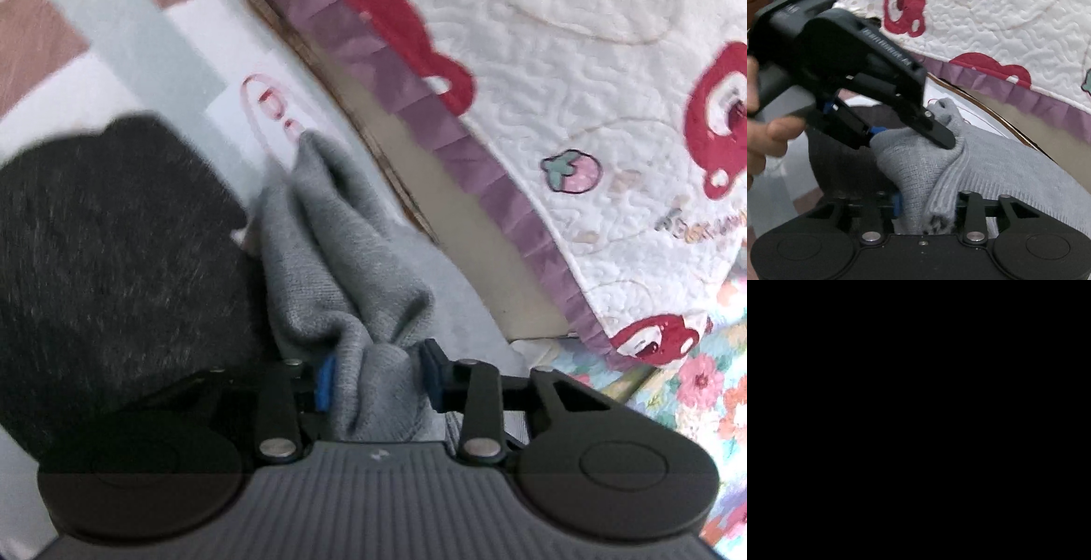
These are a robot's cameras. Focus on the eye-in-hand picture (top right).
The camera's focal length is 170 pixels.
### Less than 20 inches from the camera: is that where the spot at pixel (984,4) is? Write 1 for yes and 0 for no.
1

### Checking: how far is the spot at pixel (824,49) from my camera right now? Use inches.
approximately 3.3 inches

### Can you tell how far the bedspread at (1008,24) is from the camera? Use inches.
approximately 10.0 inches

